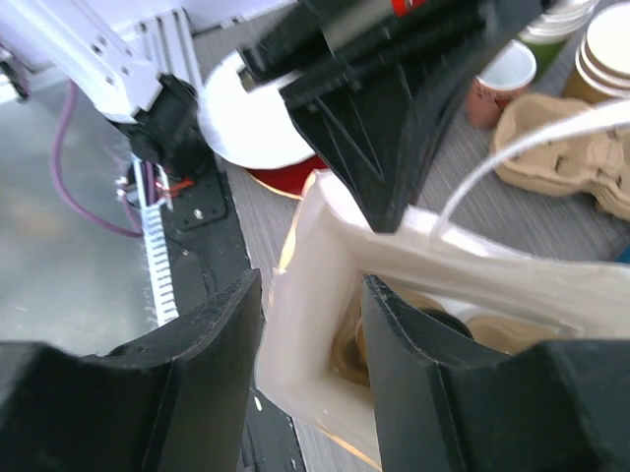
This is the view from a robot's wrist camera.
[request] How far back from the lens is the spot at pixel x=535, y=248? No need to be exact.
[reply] roughly 429mm
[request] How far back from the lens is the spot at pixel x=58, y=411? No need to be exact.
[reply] roughly 39mm
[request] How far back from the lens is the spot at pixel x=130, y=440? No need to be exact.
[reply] roughly 53mm
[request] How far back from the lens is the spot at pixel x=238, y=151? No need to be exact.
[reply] roughly 489mm
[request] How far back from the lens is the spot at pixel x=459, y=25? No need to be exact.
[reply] roughly 99mm
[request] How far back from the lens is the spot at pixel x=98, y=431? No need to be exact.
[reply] roughly 46mm
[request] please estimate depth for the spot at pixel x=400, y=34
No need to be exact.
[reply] roughly 108mm
